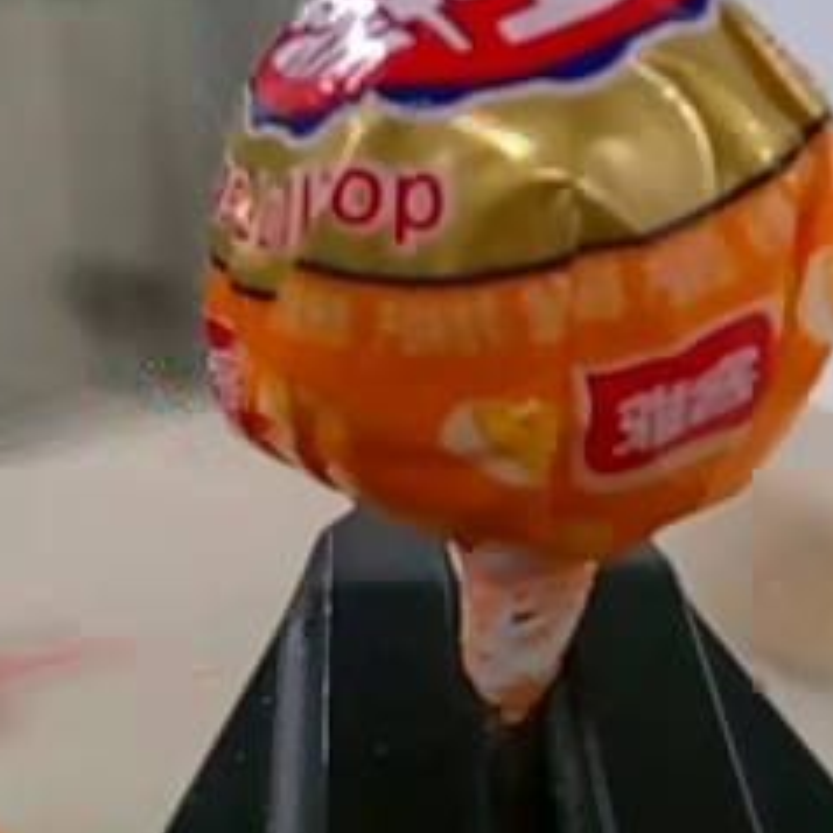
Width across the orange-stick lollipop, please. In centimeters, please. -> 3.1 cm
